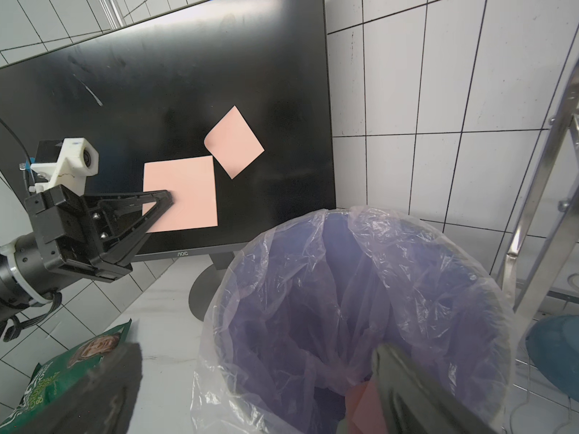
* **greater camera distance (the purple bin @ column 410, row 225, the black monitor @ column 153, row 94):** black monitor
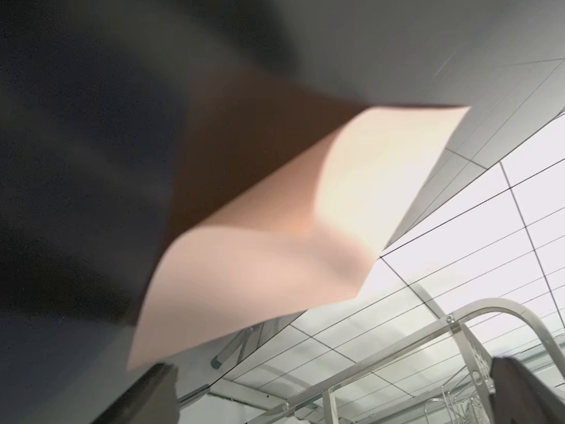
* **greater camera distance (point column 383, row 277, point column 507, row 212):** point column 383, row 277
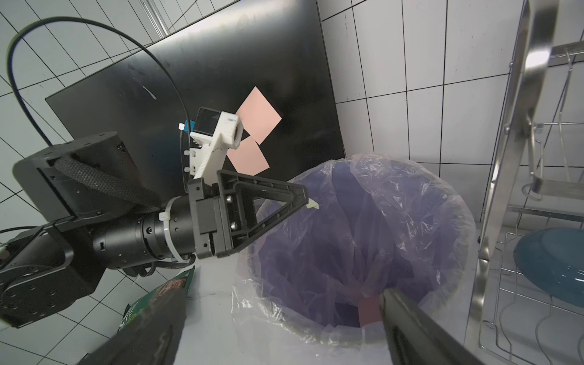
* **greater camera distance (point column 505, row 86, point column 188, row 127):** point column 505, row 86
